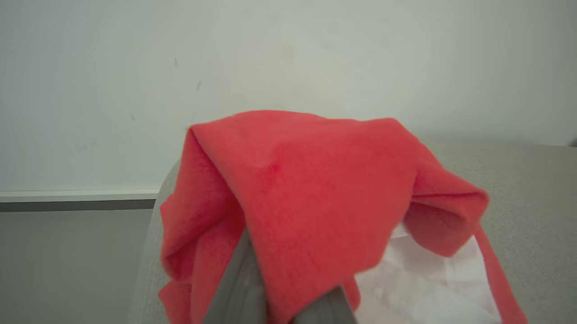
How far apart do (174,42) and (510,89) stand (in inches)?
24.81

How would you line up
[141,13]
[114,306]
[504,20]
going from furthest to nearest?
[114,306] → [504,20] → [141,13]

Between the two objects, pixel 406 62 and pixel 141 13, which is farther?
pixel 406 62

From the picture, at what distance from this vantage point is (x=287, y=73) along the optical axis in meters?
0.37

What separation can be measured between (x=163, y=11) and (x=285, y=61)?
0.594 feet

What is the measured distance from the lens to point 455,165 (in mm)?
279

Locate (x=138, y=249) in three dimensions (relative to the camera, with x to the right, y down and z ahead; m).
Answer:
(-0.332, 0.155, 0.471)

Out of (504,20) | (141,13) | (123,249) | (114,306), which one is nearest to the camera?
(141,13)

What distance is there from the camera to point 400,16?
0.32m

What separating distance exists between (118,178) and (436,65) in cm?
68.2

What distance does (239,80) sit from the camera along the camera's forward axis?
36.7 centimetres

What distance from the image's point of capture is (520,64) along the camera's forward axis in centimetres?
39.1

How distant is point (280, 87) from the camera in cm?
38.3

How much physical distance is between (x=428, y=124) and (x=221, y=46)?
437 mm

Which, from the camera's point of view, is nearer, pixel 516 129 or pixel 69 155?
pixel 69 155

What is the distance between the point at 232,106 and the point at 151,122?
154 mm

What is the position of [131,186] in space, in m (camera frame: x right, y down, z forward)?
(-0.368, 0.018, 0.503)

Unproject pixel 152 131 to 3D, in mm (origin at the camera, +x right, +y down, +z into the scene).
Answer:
(-262, -91, 413)

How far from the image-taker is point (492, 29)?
0.34m

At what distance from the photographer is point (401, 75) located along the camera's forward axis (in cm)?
39.1

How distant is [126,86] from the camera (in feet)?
1.15

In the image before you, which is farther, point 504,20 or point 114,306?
point 114,306

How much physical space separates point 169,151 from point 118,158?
108 millimetres
